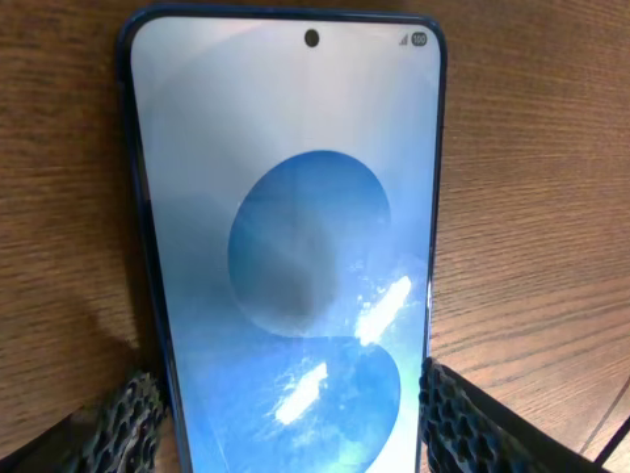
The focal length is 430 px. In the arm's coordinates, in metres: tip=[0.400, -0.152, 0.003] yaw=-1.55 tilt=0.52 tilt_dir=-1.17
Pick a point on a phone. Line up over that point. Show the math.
Phone: pixel (282, 99)
Where the gripper would land: (280, 377)
Offset right in the image ≈ 0.000 m
Offset up in the image ≈ 0.062 m
Image right, in the arm's axes = (cos(yaw), sin(yaw)) = (cos(-1.55), sin(-1.55)) = (0.021, -1.000)
Image up, in the arm's axes = (-sin(yaw), cos(yaw)) = (1.000, 0.021)
Move = offset right × image right + offset up × image up = 0.000 × (0.021, -1.000) + 0.062 × (1.000, 0.021) = (0.062, 0.001) m
New position = tip + move = (0.400, -0.152) + (0.062, 0.001) = (0.462, -0.151) m
Distance to move = √(0.062² + 0.001²) = 0.062 m
Lined up before moving (within 0.02 m)? 0.062 ≥ 0.02, so no
